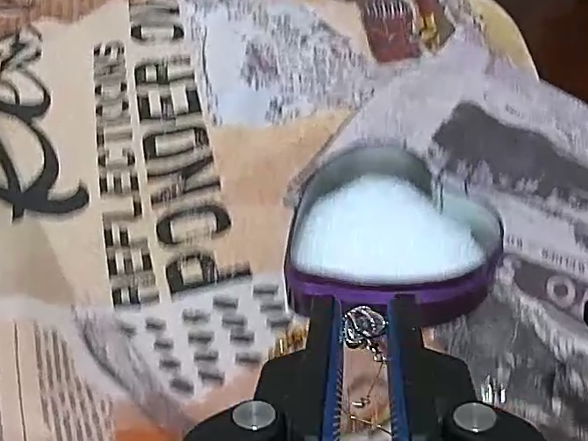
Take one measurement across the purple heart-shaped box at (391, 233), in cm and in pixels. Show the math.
Actual size ≈ 9.6 cm
Endpoints: (291, 224), (502, 243)
Apparent size = √((502 - 291)² + (243 - 224)²) = 212 px
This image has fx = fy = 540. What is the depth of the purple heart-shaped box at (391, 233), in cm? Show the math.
Depth = focal length × actual size / apparent size = 540 × 9.6 / 212 = 24.5 cm
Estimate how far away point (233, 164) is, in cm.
30.5
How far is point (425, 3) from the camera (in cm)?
54.5
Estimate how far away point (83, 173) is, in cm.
28.2
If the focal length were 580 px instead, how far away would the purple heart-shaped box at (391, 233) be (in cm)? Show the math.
Depth = focal length × actual size / apparent size = 580 × 9.6 / 212 = 26.3 cm
